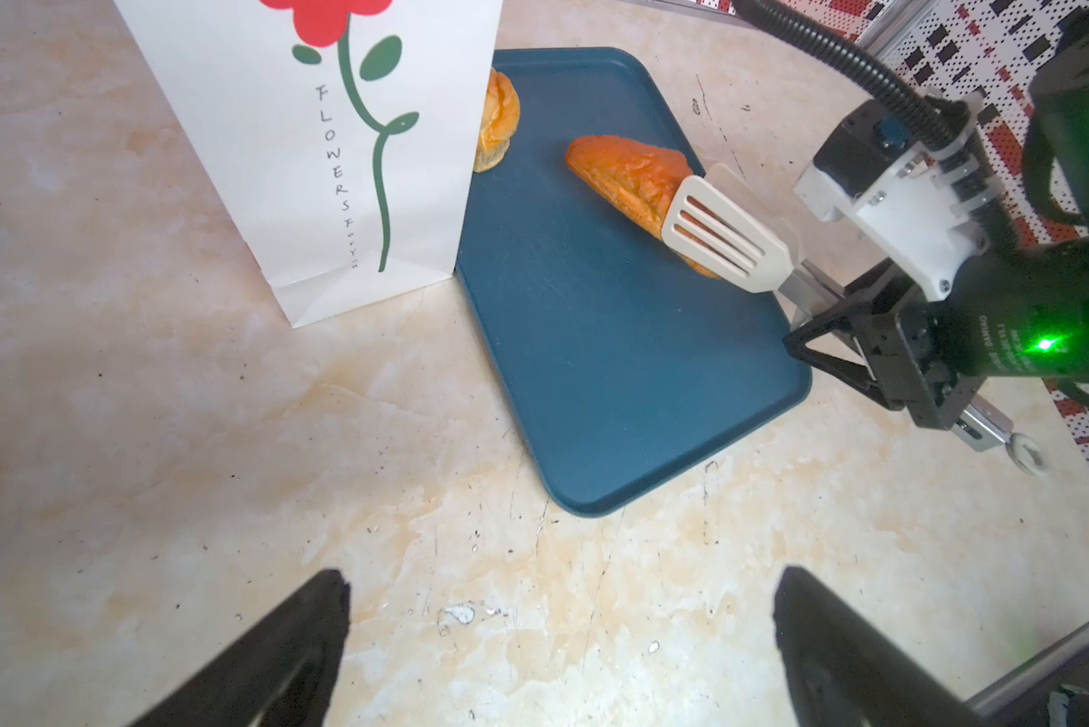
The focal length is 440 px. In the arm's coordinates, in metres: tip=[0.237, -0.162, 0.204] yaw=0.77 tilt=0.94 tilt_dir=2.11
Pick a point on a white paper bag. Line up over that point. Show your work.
White paper bag: at (318, 61)
Going straight down, the gripper lands at: (458, 579)
Gap right in the image ≈ -0.079 m
Gap up in the image ≈ 0.148 m
Image right, in the arm's axes = (cos(yaw), sin(yaw)) = (cos(0.77), sin(0.77)) = (0.718, 0.696)
Image up, in the arm's axes = (-sin(yaw), cos(yaw)) = (-0.696, 0.718)
Move = gap right × image right + gap up × image up = -0.079 × (0.718, 0.696) + 0.148 × (-0.696, 0.718) = (-0.160, 0.051) m
Goal = tip + move = (0.237, -0.162) + (-0.160, 0.051) = (0.077, -0.111) m
Length of the move = √((-0.160)² + 0.051²) = 0.168 m
Lined up already (within 0.02 m)? 0.168 ≥ 0.02, so no
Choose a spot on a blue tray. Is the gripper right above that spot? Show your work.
Blue tray: at (645, 366)
Going straight down, the gripper lands at: (458, 579)
Gap right in the image ≈ 0.131 m
Gap up in the image ≈ 0.139 m
Image right, in the arm's axes = (cos(yaw), sin(yaw)) = (cos(0.77), sin(0.77)) = (0.718, 0.696)
Image up, in the arm's axes = (-sin(yaw), cos(yaw)) = (-0.696, 0.718)
Move = gap right × image right + gap up × image up = 0.131 × (0.718, 0.696) + 0.139 × (-0.696, 0.718) = (-0.003, 0.191) m
Goal = tip + move = (0.237, -0.162) + (-0.003, 0.191) = (0.234, 0.029) m
Length of the move = √((-0.003)² + 0.191²) = 0.191 m
Lined up (within 0.02 m)? 0.191 ≥ 0.02, so no
